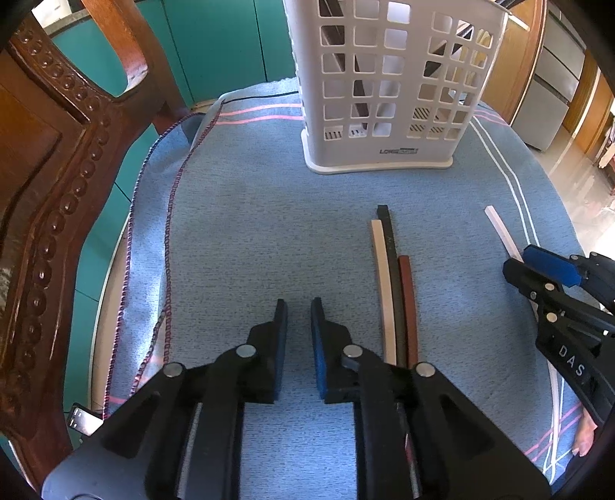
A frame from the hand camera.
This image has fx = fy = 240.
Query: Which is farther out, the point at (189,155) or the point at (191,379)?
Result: point at (189,155)
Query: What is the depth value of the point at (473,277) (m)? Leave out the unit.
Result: 0.121
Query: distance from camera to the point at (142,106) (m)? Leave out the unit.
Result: 0.134
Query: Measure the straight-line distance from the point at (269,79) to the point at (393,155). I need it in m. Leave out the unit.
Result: 1.131
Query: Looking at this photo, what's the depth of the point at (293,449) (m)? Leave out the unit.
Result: 0.087
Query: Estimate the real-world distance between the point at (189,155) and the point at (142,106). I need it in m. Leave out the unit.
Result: 0.064
